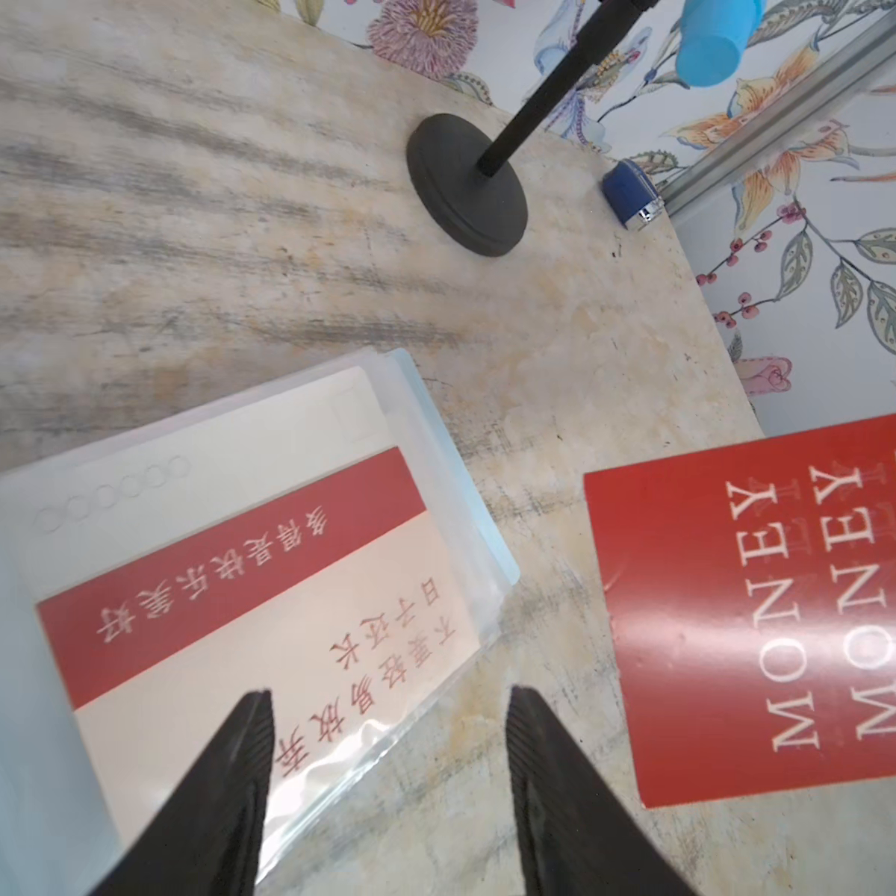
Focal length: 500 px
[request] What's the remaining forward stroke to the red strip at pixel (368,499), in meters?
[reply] 0.117 meters
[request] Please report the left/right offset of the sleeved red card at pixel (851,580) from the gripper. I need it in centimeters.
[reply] right 12.0 centimeters
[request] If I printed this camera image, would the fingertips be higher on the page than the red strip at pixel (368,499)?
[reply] no
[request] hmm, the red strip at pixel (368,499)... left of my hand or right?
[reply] left
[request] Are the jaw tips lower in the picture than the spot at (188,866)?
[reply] no
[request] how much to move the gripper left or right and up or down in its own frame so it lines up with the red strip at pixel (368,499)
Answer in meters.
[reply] left 0.011 meters; down 0.030 meters
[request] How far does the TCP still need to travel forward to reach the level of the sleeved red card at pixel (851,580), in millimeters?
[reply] 39 millimeters
